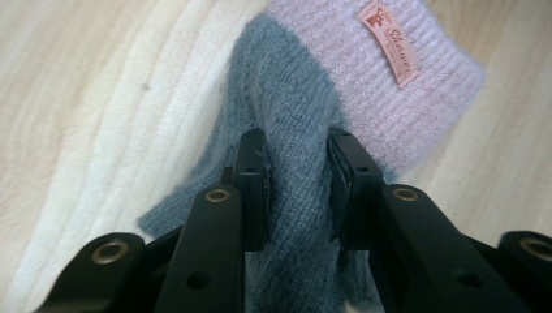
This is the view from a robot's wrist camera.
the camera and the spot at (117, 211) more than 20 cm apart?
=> no
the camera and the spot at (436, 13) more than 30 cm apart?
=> no
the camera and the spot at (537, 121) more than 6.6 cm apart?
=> yes
